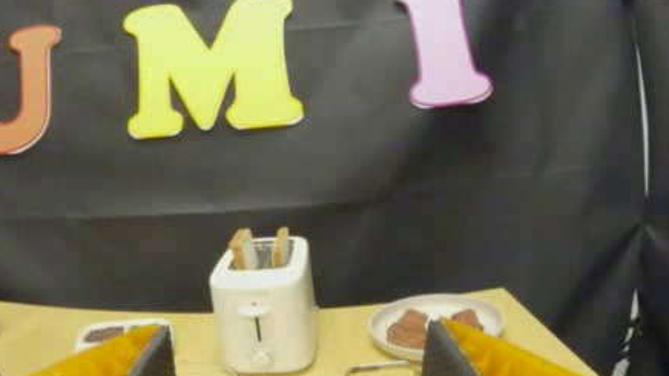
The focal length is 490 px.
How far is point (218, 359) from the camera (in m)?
0.648
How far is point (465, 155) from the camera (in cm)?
92.0
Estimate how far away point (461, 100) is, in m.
0.917
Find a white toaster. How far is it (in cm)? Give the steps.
Position in the image: (263, 300)
Endpoints: (215, 315), (313, 301)
Span in the image = √((313 − 215)² + (315 − 301)²) = 99 px
True span ≈ 12.7 cm
Distance from the camera = focal length × true span / span in the image = 490 × 12.7 / 99 = 62.9 cm
